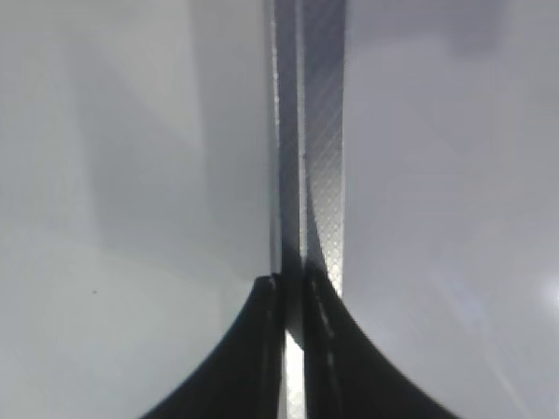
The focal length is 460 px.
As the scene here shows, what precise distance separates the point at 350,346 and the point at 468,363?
8.6 centimetres

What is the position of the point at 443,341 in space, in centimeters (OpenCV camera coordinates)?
(5.2, 4.2, 14.8)

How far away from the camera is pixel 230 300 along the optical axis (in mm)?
140

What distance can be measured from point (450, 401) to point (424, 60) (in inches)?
4.43

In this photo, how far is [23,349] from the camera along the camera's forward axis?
0.487 ft

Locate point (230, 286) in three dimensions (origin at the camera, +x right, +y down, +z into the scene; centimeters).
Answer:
(-1.4, 2.3, 13.8)

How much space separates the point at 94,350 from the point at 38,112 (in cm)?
7.6

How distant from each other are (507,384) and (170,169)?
130mm

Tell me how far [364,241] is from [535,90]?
59mm

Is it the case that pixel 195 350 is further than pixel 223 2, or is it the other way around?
pixel 195 350

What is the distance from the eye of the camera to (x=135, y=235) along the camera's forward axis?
13.1 cm

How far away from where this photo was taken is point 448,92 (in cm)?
11.4

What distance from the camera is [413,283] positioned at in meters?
0.139

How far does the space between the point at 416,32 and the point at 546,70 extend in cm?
3.4

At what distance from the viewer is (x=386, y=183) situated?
12.6 cm

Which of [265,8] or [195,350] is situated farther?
[195,350]

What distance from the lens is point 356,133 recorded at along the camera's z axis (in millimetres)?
120

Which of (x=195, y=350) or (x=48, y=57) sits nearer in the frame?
(x=48, y=57)

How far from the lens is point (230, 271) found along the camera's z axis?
135 mm

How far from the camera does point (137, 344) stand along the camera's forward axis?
14.7cm

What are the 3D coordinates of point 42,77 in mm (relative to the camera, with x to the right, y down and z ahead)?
(-58, -32, 113)
